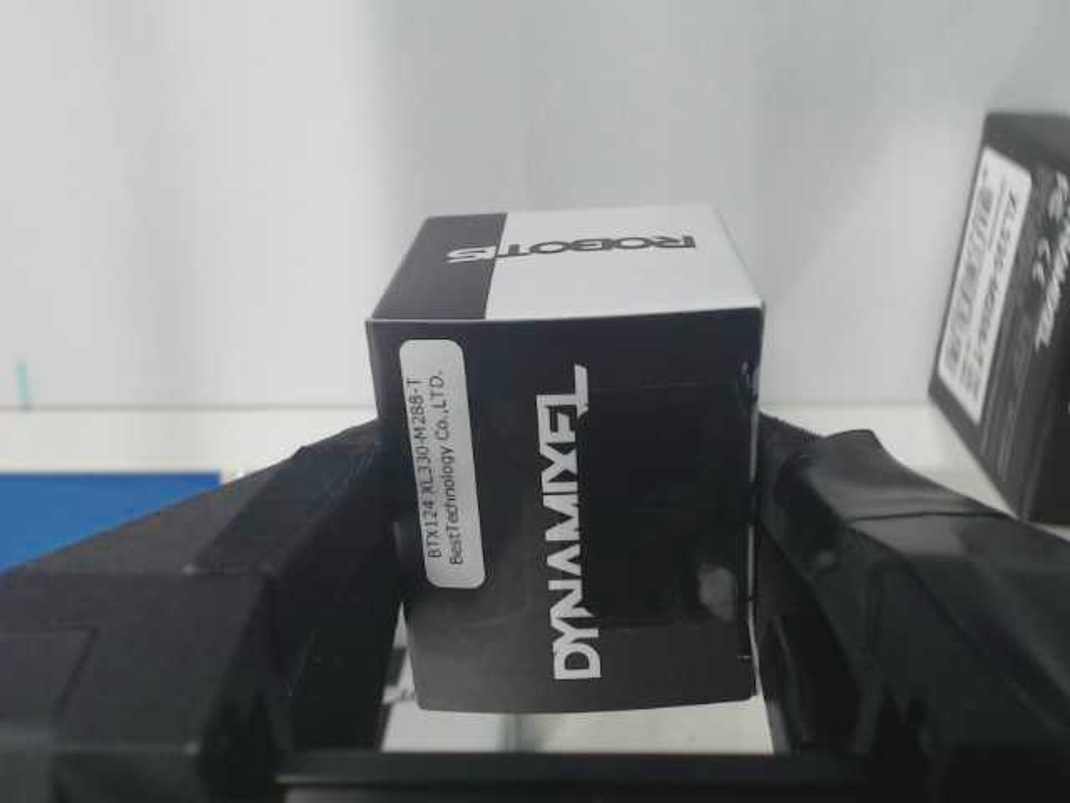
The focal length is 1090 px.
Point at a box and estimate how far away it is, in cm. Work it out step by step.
Position in the image: (1000, 375)
Edge pixels: (999, 114), (999, 491)
Apparent span = 491 − 114 = 377 px
True span ≈ 6.8 cm
Depth = focal length × true span / apparent span = 1090 × 6.8 / 377 = 19.7 cm
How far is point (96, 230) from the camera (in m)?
0.220
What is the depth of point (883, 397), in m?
0.229
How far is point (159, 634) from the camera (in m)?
0.080
